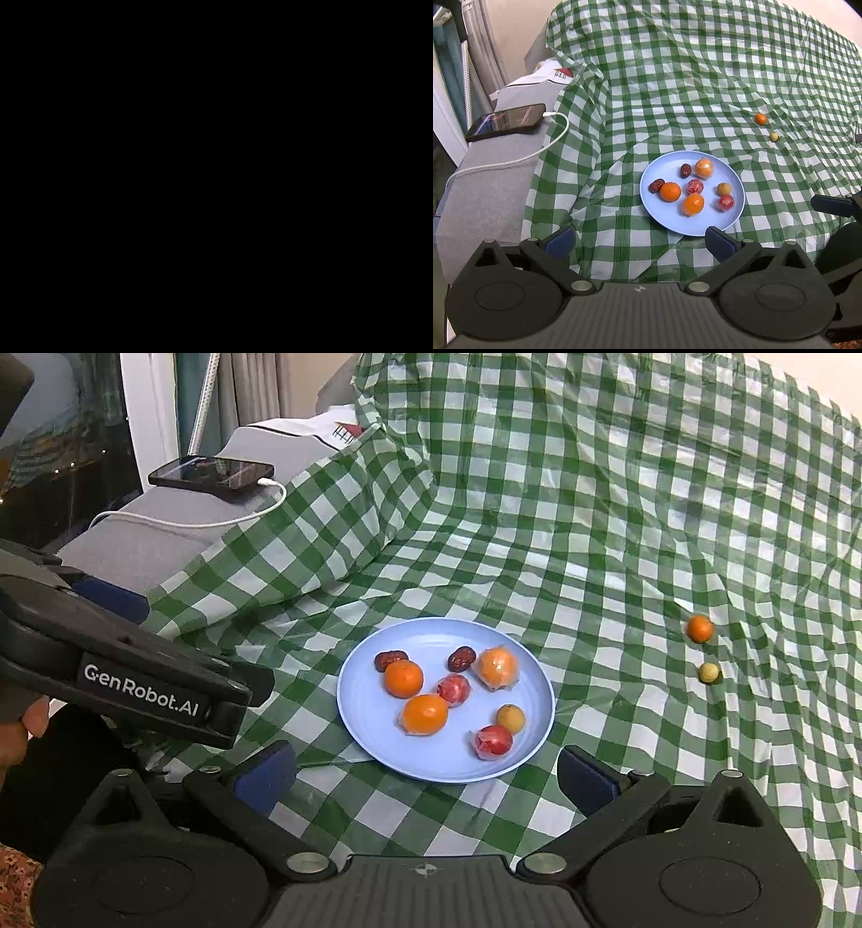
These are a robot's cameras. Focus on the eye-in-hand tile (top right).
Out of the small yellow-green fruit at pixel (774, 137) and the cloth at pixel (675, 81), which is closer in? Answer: The small yellow-green fruit.
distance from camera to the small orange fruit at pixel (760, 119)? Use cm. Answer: ~50.3 cm.
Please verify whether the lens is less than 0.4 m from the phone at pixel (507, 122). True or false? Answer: True.
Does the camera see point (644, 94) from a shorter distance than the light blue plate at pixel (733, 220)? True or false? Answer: False.
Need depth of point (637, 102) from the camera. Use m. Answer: ~0.603 m.
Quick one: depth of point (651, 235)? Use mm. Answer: ~319 mm.
